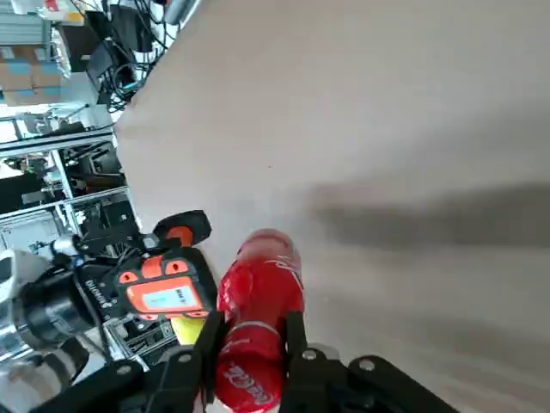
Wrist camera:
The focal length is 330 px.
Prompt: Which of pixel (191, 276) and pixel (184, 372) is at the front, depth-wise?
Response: That would be pixel (184, 372).

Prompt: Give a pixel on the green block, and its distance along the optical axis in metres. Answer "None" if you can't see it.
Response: None

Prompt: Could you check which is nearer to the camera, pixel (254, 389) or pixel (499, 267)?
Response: Pixel (254, 389) is in front.

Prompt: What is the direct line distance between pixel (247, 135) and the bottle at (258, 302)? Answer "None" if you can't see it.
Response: Close to 0.424 meters.

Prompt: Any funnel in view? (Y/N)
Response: N

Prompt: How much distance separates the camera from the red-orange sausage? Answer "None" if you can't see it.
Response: None

